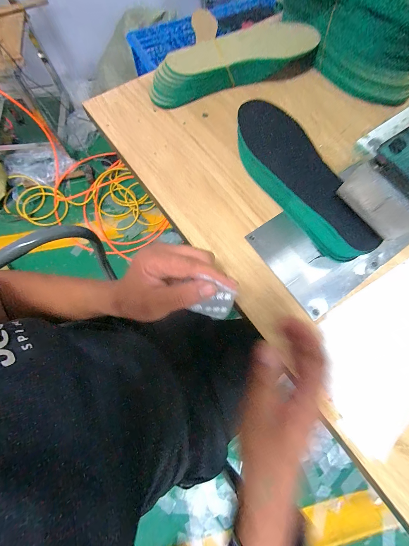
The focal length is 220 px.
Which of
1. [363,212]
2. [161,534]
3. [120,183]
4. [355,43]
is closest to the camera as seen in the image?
[363,212]

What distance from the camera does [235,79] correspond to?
383 millimetres

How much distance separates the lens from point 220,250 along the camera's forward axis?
1.001ft

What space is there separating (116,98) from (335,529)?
151.8 cm

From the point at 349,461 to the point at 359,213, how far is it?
1095mm

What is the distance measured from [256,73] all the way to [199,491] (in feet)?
4.245

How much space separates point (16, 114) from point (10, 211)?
2.844ft

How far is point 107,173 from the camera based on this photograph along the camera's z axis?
1293 mm

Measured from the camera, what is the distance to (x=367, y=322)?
0.281 metres

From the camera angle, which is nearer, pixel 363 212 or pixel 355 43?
pixel 363 212

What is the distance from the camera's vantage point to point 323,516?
0.820 meters

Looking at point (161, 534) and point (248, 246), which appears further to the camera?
point (161, 534)

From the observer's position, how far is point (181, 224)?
1.047ft

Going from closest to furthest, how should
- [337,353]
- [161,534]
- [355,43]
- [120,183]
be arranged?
1. [337,353]
2. [355,43]
3. [161,534]
4. [120,183]

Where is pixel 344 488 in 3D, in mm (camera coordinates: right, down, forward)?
(536, 827, 839)

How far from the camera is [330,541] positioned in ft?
2.677

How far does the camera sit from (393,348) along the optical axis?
0.272 metres

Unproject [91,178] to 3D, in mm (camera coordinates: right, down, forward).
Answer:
(-685, -572, 1328)

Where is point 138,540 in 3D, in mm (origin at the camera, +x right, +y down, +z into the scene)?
(-240, 978, 800)

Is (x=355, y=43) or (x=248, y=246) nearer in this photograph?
(x=248, y=246)

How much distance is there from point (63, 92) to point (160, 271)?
1.820 meters

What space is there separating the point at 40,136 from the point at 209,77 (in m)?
2.082

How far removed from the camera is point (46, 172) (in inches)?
55.18
